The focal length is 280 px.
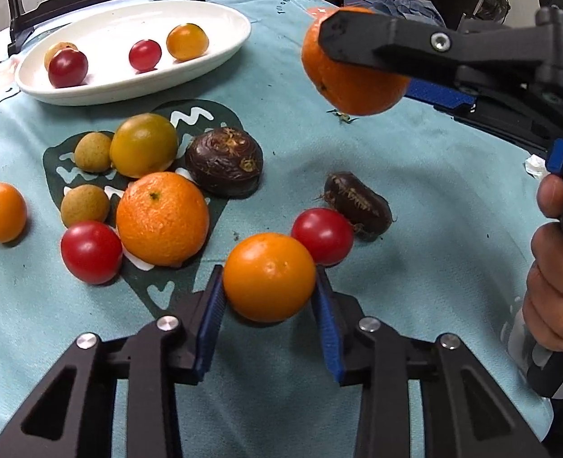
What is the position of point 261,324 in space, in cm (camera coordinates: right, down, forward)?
(-0.9, 4.3, 11.9)

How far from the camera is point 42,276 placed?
10.4 cm

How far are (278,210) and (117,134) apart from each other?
0.337ft

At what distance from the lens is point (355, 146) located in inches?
7.70

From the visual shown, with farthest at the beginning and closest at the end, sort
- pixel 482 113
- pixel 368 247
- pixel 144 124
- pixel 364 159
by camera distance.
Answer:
pixel 364 159 > pixel 368 247 > pixel 144 124 > pixel 482 113

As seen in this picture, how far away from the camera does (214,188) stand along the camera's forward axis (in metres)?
0.142

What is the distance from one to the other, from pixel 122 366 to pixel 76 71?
225 mm

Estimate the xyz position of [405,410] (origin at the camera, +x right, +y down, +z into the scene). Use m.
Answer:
(0.028, 0.042, 0.049)

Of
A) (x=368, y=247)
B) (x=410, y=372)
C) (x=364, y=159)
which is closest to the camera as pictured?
(x=410, y=372)

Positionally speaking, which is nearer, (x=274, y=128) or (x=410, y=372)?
(x=410, y=372)

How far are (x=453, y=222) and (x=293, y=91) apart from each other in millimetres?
172

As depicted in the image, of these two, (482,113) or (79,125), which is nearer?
(482,113)

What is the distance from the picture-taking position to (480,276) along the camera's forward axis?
0.498 feet

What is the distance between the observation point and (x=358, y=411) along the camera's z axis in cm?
10.5

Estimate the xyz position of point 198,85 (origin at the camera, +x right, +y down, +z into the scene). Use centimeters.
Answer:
(-7.1, -12.2, 20.7)

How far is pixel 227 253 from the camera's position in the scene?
0.446ft

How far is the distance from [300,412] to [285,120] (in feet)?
0.617

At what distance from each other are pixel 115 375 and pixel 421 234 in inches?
6.95

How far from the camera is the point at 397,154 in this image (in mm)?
201

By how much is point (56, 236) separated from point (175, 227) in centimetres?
8.2

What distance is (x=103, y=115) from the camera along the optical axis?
16.7 cm

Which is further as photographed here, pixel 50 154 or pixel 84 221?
pixel 50 154

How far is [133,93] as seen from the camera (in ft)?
0.526
